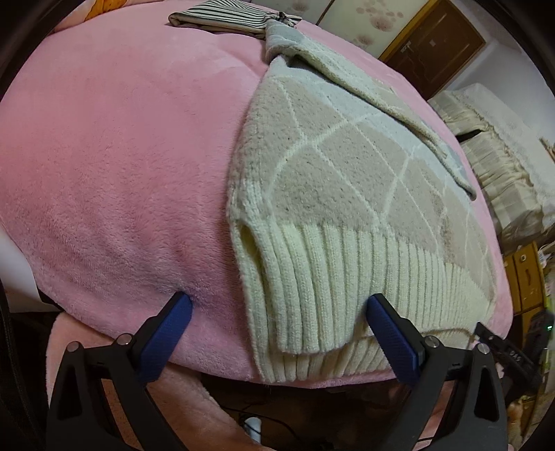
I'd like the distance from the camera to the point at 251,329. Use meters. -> 0.097 meters from the camera.
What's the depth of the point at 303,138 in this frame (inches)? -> It's roughly 4.6 inches from the lens.
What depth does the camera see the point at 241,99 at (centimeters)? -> The depth is 13.3 centimeters.
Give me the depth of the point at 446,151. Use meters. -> It's about 0.326 meters away.
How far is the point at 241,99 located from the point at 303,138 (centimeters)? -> 6.3 centimeters
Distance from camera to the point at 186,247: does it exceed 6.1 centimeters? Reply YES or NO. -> YES
